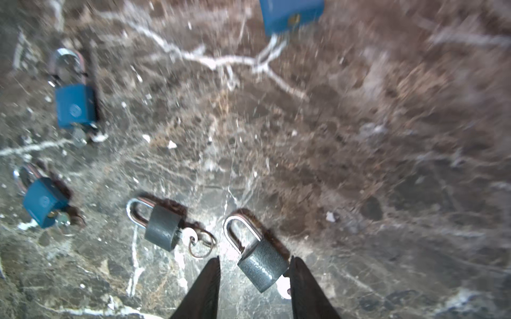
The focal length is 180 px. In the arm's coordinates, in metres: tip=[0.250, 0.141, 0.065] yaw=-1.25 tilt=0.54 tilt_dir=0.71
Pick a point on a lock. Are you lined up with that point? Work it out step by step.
Lock: pixel (263, 265)
Going straight down, the gripper lands at: (266, 231)
Error right in the picture ≈ -0.001 m
Error up in the picture ≈ -0.021 m
Picture right, in the arm's axes = (cos(yaw), sin(yaw)) = (cos(-1.25), sin(-1.25)) = (0.315, -0.949)
Picture up, in the arm's axes = (-sin(yaw), cos(yaw)) = (0.949, 0.315)
Move = error right * picture right + error up * picture up = -0.001 * (0.315, -0.949) + (-0.021) * (0.949, 0.315) = (-0.020, -0.006) m
Goal = tip + move = (0.250, 0.141) + (-0.020, -0.006) = (0.230, 0.135) m
Distance to move = sqrt((-0.020)^2 + (-0.006)^2) = 0.021 m
Lined up (within 0.02 m)? 0.021 >= 0.02, so no
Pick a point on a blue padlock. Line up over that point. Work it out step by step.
Blue padlock: pixel (284, 13)
Going straight down, the gripper lands at: (266, 231)
Error right in the picture ≈ 0.018 m
Error up in the picture ≈ 0.154 m
Picture right, in the arm's axes = (cos(yaw), sin(yaw)) = (cos(-1.25), sin(-1.25)) = (0.315, -0.949)
Picture up, in the arm's axes = (-sin(yaw), cos(yaw)) = (0.949, 0.315)
Move = error right * picture right + error up * picture up = 0.018 * (0.315, -0.949) + 0.154 * (0.949, 0.315) = (0.152, 0.031) m
Goal = tip + move = (0.250, 0.141) + (0.152, 0.031) = (0.402, 0.172) m
Distance to move = sqrt(0.152^2 + 0.031^2) = 0.155 m
Lined up to begin with (within 0.02 m)? 0.155 >= 0.02, so no
